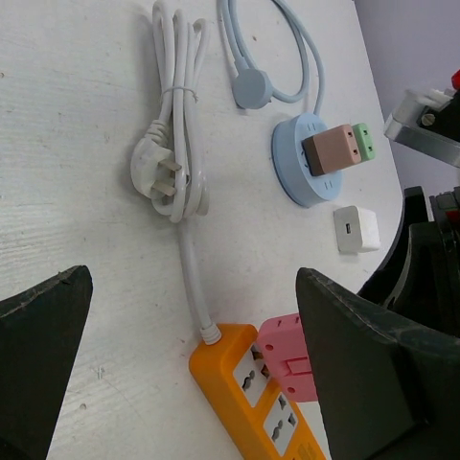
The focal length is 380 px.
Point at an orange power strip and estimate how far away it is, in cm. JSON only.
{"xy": [266, 426], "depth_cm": 27.0}
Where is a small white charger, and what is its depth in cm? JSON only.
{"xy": [356, 225], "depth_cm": 45.4}
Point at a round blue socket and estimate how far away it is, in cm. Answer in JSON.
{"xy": [307, 189], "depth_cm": 39.0}
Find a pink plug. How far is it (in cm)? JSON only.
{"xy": [282, 344], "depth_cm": 25.5}
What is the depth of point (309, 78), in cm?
48.7
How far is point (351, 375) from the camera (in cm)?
9.3
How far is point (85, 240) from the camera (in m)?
0.23
